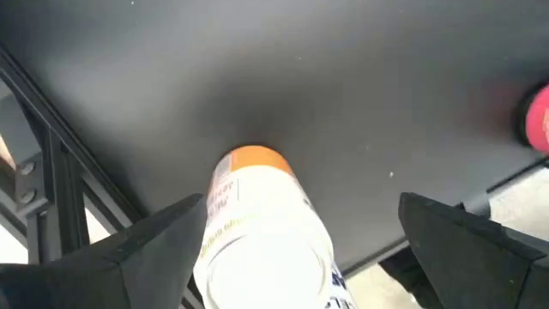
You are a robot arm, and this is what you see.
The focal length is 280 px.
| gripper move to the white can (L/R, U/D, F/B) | 1 centimetre left, 3 centimetres down, 0 centimetres forward. |
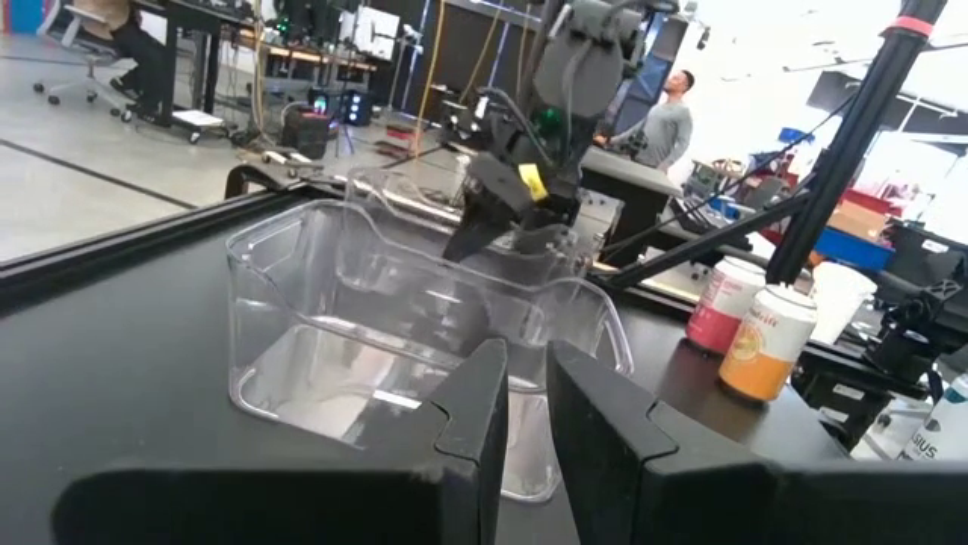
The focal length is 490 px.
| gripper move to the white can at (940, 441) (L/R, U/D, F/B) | 29 centimetres right, 16 centimetres down, 17 centimetres forward. |
